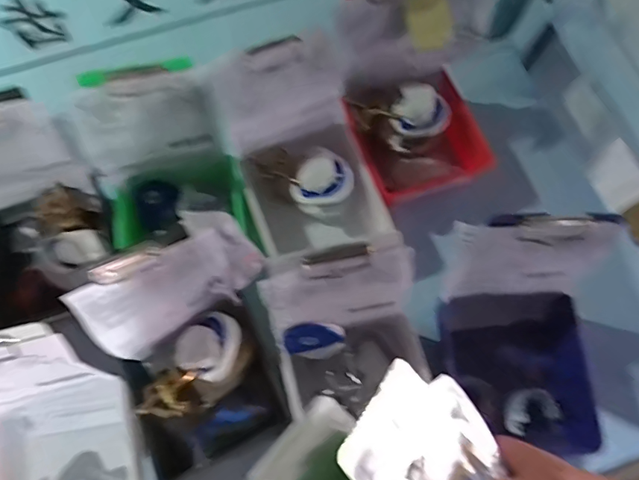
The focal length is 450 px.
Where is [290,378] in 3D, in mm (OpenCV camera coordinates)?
(-33, 153, 502)

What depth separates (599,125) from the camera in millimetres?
721

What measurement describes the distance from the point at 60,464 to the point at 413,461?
17.62 inches

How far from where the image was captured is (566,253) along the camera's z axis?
0.444m

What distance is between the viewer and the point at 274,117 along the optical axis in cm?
53.9

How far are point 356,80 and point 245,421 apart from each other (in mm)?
439

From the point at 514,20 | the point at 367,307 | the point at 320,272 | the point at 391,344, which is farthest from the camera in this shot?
the point at 514,20

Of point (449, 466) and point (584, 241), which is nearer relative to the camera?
point (449, 466)

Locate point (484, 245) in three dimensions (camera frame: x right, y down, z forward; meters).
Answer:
(0.155, 0.006, 0.433)

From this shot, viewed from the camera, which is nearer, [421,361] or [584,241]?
[584,241]

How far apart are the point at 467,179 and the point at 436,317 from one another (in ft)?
0.607

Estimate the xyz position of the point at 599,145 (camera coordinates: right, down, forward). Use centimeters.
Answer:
(46.4, -15.7, 76.8)

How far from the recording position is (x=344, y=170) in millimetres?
563

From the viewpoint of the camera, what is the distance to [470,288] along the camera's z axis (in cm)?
51.4

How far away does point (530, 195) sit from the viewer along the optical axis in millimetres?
638

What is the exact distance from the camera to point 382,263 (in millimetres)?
416

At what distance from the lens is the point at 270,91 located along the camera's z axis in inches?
20.00

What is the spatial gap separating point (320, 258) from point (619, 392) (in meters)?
0.411

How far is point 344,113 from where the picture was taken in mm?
605

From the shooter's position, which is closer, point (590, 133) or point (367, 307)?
point (367, 307)

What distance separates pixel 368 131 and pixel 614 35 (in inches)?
13.64

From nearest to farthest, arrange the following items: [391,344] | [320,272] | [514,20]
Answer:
[320,272] < [391,344] < [514,20]

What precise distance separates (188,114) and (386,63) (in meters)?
0.260
